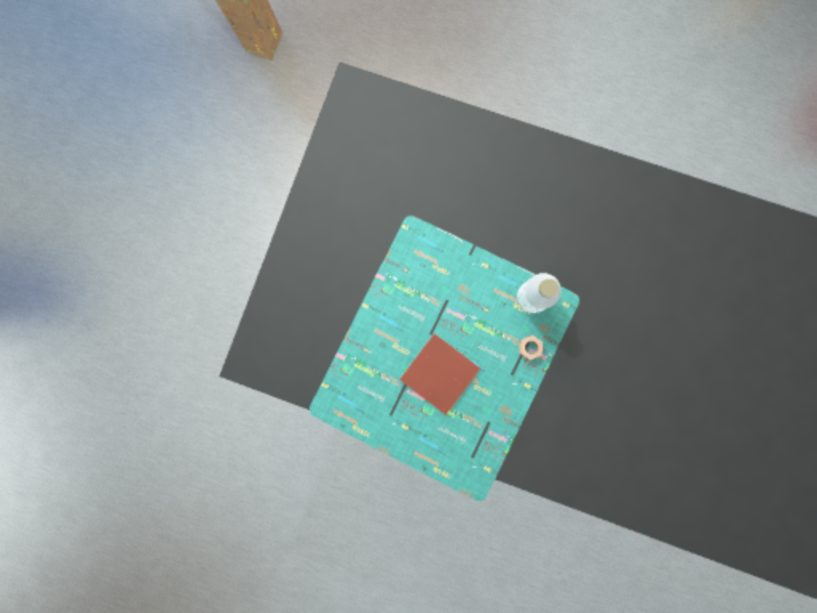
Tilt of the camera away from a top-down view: 6 deg
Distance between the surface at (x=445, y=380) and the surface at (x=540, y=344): 0.184 m
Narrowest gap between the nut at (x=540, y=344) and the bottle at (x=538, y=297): 0.043 m
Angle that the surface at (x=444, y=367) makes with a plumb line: 90 deg
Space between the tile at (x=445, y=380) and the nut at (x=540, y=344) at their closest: 0.077 m
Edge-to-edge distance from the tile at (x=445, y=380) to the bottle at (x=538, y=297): 0.135 m
